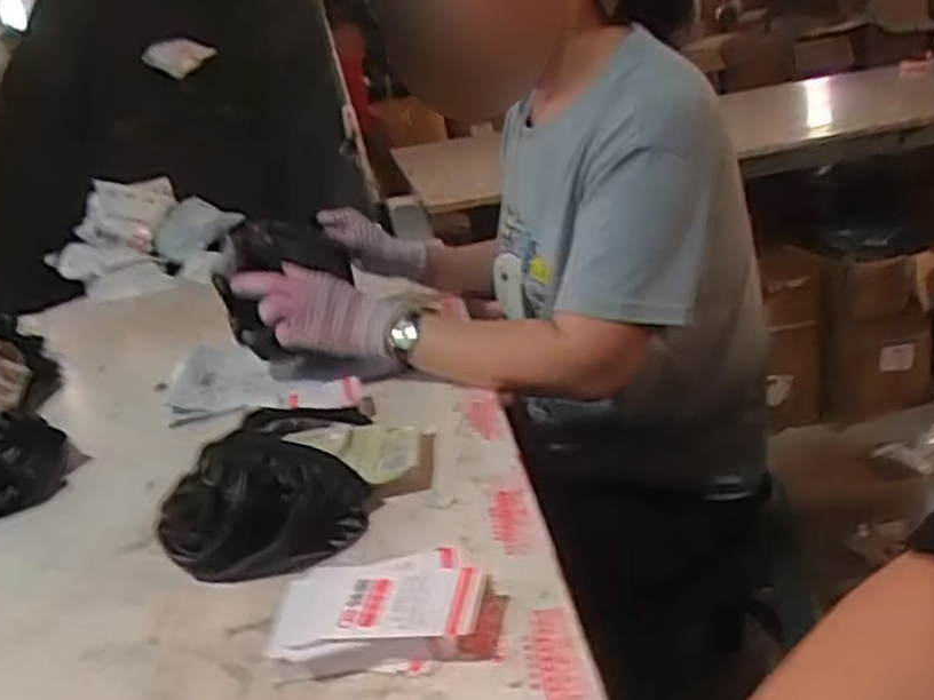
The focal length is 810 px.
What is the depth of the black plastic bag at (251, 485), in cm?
61.1
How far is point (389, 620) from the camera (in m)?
0.474
